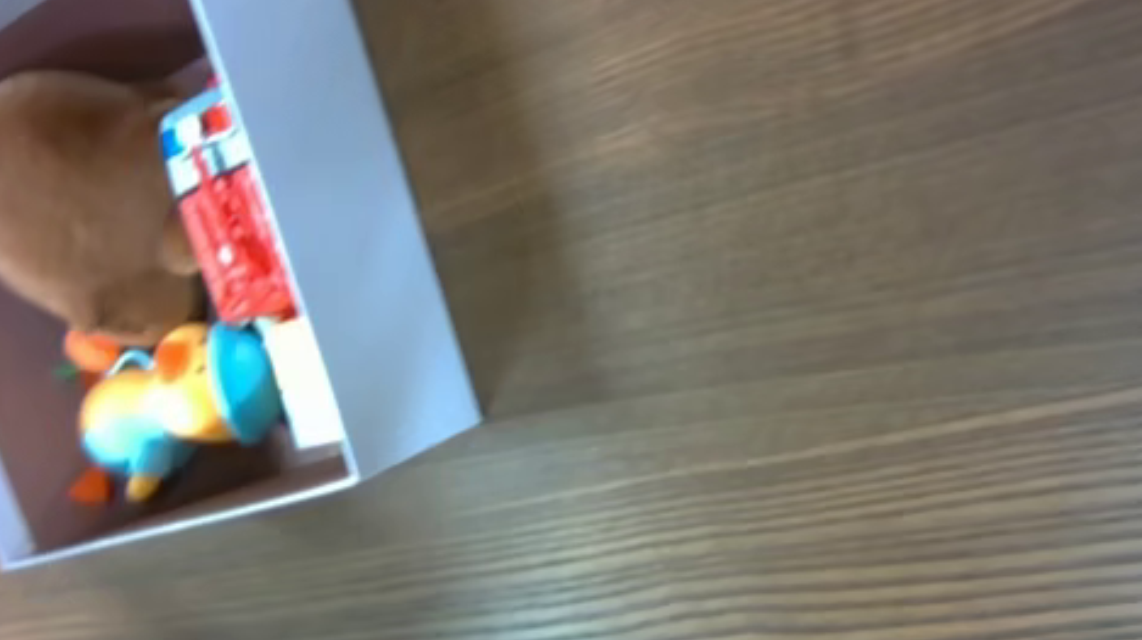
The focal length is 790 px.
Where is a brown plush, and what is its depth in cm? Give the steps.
Location: (47, 164)
Endpoints: (45, 70), (78, 329)
Size in the image = √((78 - 45)² + (329 - 70)²) = 261 px
Real size ≈ 9.6 cm
Depth = focal length · real size / size in the image = 790 · 9.6 / 261 = 29.1 cm
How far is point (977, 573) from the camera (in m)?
0.285
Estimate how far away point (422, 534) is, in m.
0.361
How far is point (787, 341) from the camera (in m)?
0.290
